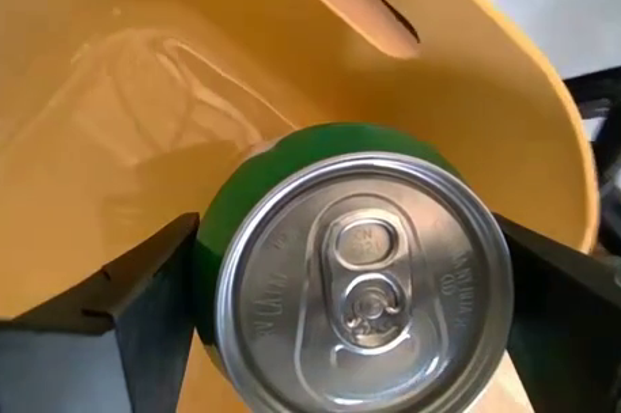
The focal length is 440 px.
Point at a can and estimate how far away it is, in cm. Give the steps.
Location: (355, 288)
Edge pixels: (193, 267), (510, 267)
Apparent size = 510 - 193 = 317 px
Physical size: about 6.4 cm
Distance = focal length * physical size / apparent size = 440 * 6.4 / 317 = 8.9 cm
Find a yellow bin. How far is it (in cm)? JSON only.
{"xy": [101, 52], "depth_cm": 19.3}
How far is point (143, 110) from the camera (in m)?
0.198
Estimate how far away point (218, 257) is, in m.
0.083
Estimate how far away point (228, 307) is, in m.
0.082
